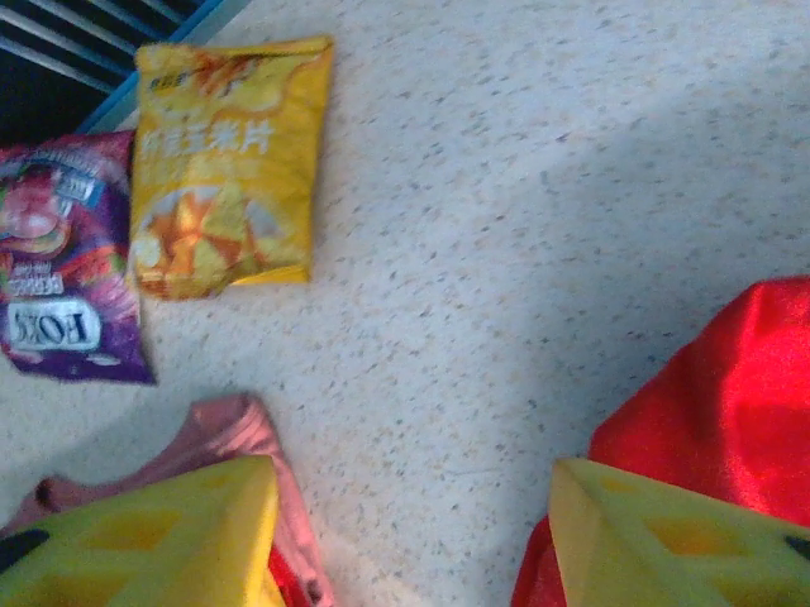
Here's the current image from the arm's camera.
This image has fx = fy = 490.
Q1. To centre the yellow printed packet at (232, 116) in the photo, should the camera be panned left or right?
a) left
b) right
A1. a) left

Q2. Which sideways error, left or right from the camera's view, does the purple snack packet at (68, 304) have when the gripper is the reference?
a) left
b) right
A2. a) left

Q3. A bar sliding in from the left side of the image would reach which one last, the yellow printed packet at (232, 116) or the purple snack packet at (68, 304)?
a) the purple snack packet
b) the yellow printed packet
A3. b) the yellow printed packet

